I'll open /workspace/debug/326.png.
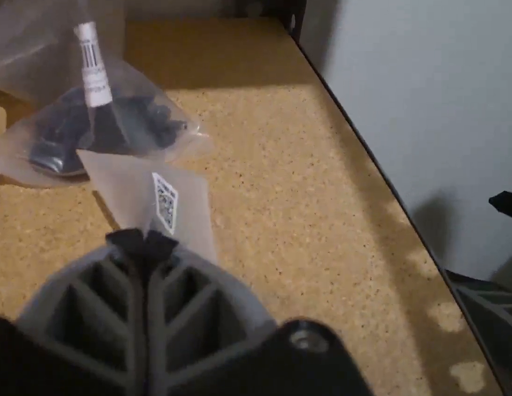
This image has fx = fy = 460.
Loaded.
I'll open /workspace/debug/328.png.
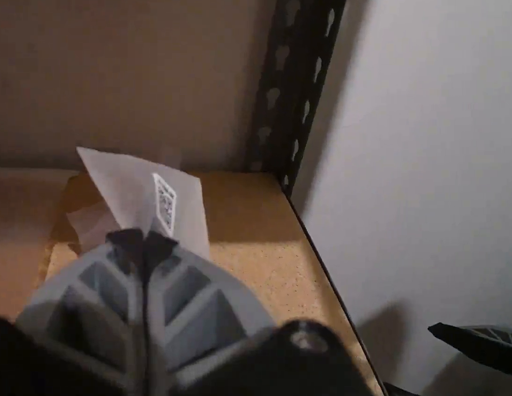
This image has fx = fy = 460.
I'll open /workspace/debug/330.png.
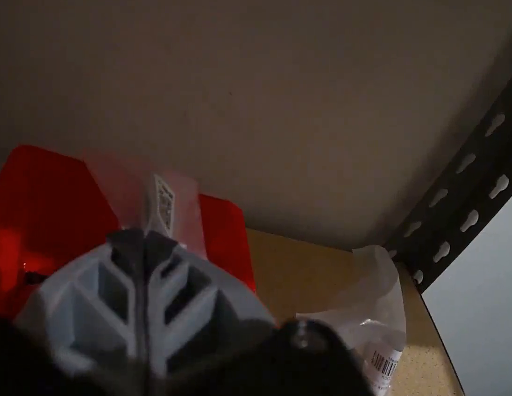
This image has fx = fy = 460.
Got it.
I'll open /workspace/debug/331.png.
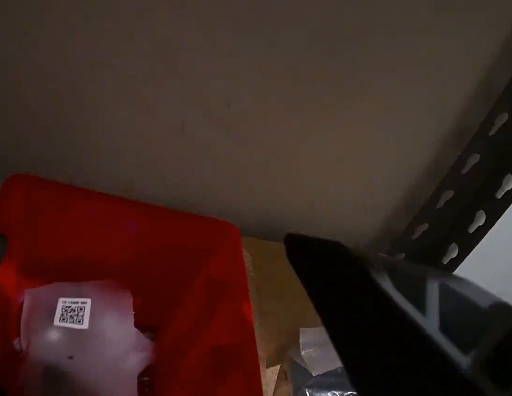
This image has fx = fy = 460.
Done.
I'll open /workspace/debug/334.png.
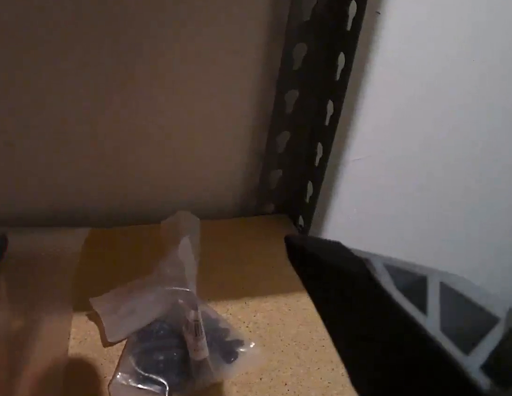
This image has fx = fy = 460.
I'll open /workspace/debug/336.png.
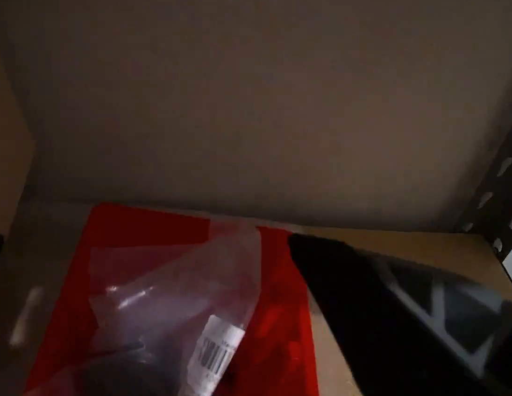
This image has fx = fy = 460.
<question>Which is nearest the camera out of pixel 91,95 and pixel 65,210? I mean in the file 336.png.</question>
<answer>pixel 91,95</answer>
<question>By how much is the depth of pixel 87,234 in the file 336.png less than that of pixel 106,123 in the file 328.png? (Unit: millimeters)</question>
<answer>171 mm</answer>
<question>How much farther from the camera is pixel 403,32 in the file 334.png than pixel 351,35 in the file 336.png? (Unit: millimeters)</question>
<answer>64 mm</answer>
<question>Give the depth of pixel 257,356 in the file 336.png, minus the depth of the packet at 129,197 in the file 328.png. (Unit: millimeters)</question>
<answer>78 mm</answer>
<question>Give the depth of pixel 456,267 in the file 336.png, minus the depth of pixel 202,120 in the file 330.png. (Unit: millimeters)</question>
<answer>73 mm</answer>
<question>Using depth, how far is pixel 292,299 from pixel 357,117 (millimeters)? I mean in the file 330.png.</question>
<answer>144 mm</answer>
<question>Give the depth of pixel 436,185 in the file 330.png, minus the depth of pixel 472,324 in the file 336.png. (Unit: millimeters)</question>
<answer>321 mm</answer>
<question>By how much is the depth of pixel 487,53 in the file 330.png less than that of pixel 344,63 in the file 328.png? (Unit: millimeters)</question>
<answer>69 mm</answer>
